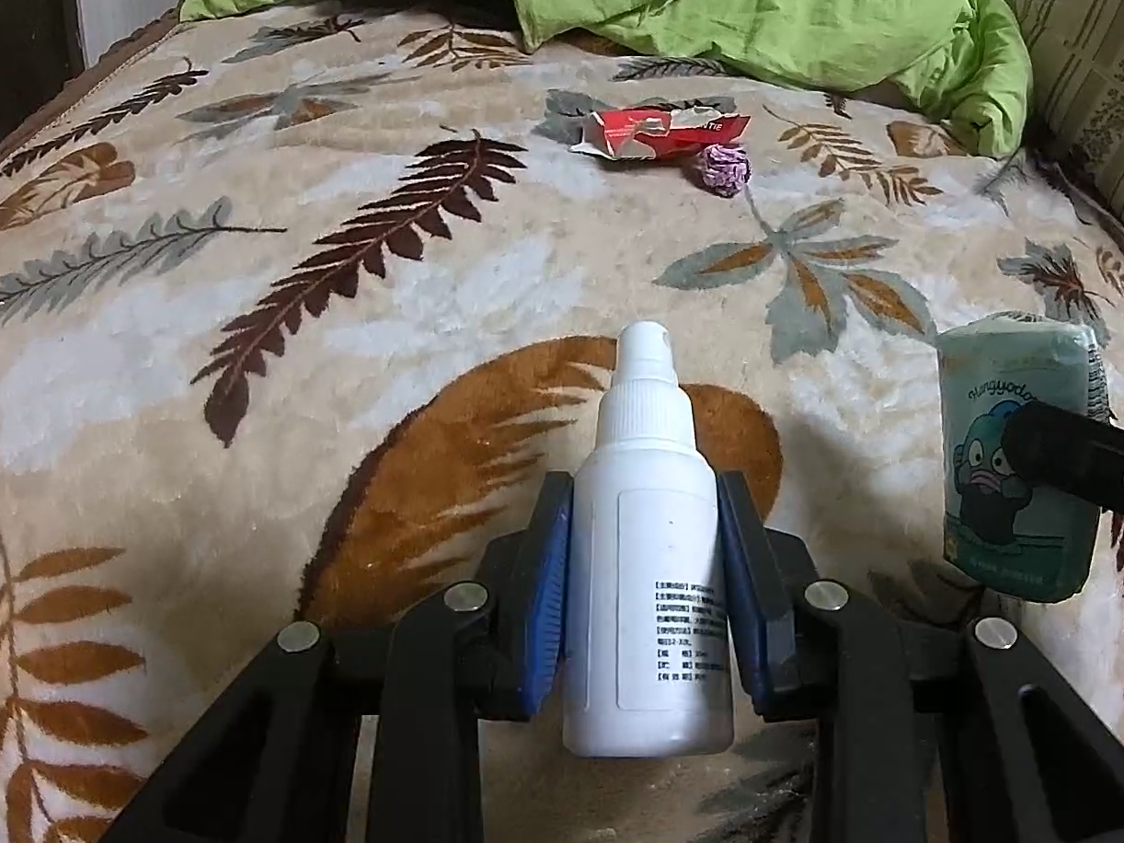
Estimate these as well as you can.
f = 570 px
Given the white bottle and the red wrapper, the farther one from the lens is the red wrapper.
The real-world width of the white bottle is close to 2.7 cm.
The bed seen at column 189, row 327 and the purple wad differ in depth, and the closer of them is the bed.
